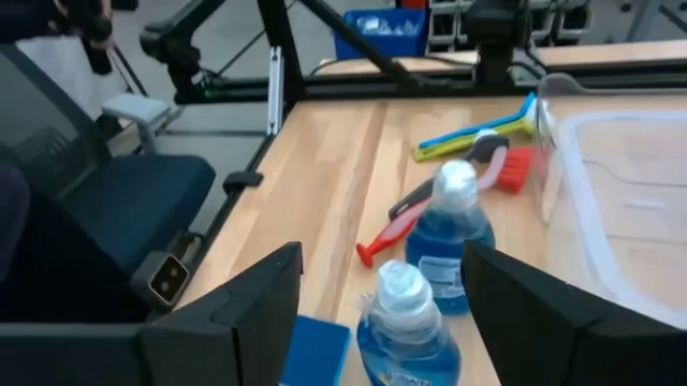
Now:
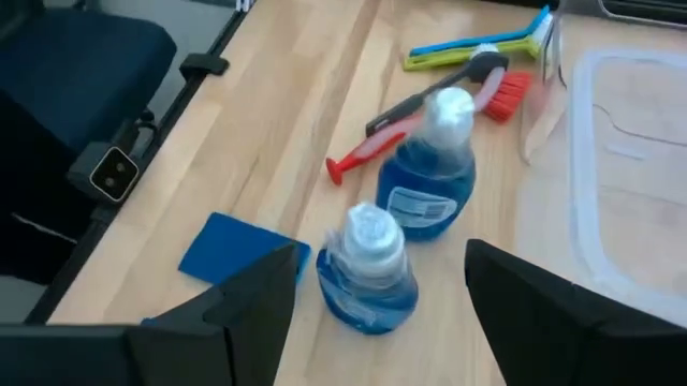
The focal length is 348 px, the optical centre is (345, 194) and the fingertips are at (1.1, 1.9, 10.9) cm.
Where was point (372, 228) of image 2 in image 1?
[401, 279]
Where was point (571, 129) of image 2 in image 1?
[571, 185]
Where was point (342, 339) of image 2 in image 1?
out of view
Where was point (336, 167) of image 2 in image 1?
[366, 251]
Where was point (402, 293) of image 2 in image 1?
[440, 349]
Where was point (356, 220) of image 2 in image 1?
[386, 274]
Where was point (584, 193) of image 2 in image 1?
[595, 240]
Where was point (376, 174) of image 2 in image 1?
[402, 249]
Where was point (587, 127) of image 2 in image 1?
[584, 180]
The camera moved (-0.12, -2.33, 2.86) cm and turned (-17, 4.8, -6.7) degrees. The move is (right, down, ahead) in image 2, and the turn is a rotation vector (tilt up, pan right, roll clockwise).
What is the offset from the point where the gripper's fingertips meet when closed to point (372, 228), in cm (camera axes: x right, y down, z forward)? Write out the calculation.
Same point in image 1: (401, 279)
Lens distortion: small
Without the rotation = (401, 279) rotated by (17, -4.8, 6.7) degrees = (366, 178)
Parallax in y = 178 - 228 = -50 px
Pixels from centre = 178 - 194 = -16 px
Depth = (focal length * move down - pixels from centre * move ahead) / parallax = (348 * (-2.33) - (-16) * 2.86) / (-50) = (-810.84 - (-45.76)) / (-50) = -765.08 / (-50) = 15.3 cm
Right of the camera = (x - centre x) * depth / focal length = (372 - 345) * 15.3 / 348 = 1.2 cm
Down from the camera = (y - centre y) * depth / focal length = (228 - 194) * 15.3 / 348 = 1.5 cm
From the fingertips = (right, down, depth) - fingertips = (1.2, 1.5, 15.3) - (1.1, 1.9, 10.9) = (0.1, -0.4, 4.4) cm
If I closed now, would that point be between the fingertips? no
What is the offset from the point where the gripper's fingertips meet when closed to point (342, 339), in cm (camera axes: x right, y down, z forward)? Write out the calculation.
Same point in image 1: out of view, so can't triangulate
Depth by eye ≈ 28.6 cm
Right of the camera = (x - centre x) * depth / focal length = (342 - 345) * 28.6 / 348 = -0.2 cm
Down from the camera = (y - centre y) * depth / focal length = (339 - 194) * 28.6 / 348 = 11.9 cm
From the fingertips = (right, down, depth) - fingertips = (-0.2, 11.9, 28.6) - (1.1, 1.9, 10.9) = (-1.3, 10.0, 17.7) cm
If I closed now, would that point be between the fingertips? no
